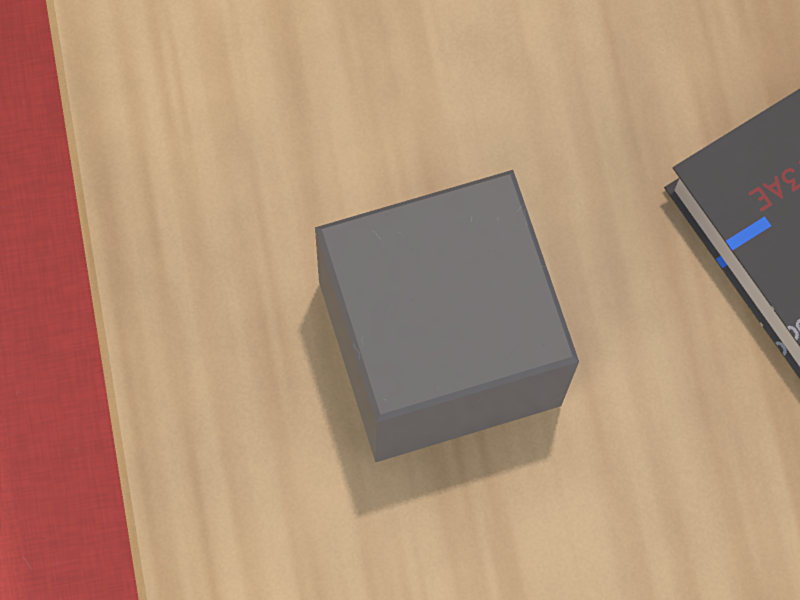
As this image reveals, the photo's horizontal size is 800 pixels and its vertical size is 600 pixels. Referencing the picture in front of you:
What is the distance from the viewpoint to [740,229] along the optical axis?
49.0 cm

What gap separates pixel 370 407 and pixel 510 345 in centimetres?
3.3

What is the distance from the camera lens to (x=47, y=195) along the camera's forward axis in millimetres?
1170

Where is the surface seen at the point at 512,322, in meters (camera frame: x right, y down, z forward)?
(0.024, 0.005, 0.454)

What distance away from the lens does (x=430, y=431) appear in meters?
0.48

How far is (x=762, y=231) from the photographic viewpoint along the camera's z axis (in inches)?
19.30

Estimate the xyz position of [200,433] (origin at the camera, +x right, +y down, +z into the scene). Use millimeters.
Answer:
(-46, 31, 493)

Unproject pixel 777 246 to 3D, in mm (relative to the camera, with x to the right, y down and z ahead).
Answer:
(87, -12, 489)

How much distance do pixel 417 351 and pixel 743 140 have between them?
0.10 metres

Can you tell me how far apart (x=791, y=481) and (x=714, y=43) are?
110mm

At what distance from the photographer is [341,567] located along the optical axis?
485 mm

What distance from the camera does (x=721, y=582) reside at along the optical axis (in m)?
0.49

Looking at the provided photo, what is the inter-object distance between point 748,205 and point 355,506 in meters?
0.11

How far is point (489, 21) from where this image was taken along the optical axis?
1.712 feet

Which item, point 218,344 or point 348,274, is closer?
point 348,274

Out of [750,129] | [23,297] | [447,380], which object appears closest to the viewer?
[447,380]

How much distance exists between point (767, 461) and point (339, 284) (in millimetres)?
113

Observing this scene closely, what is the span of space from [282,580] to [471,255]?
0.09m

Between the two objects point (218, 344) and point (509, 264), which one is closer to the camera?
point (509, 264)

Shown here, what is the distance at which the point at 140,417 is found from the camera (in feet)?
1.62

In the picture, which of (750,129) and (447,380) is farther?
(750,129)

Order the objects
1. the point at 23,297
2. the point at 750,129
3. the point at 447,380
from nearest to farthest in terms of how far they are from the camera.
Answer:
the point at 447,380, the point at 750,129, the point at 23,297

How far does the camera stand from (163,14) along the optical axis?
1.710 feet
